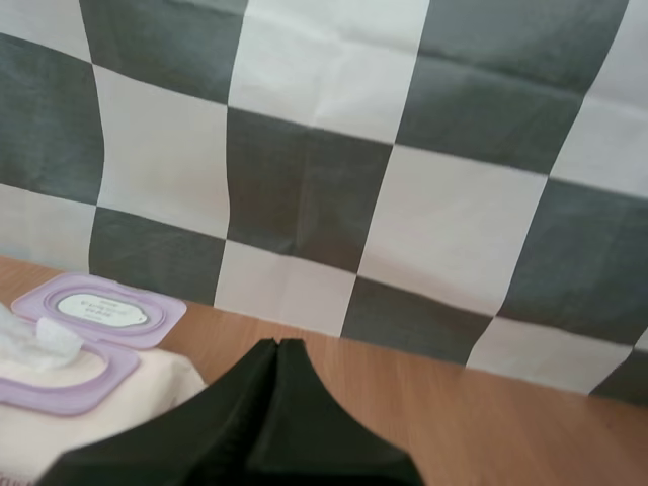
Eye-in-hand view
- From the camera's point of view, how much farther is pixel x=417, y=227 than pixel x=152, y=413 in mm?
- Pixel x=417, y=227 sits 178 millimeters further back.
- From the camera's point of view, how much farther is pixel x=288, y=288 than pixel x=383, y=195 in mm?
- Pixel x=288, y=288 sits 70 millimeters further back.
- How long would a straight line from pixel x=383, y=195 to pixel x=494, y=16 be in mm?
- That's roughly 181 millimeters.
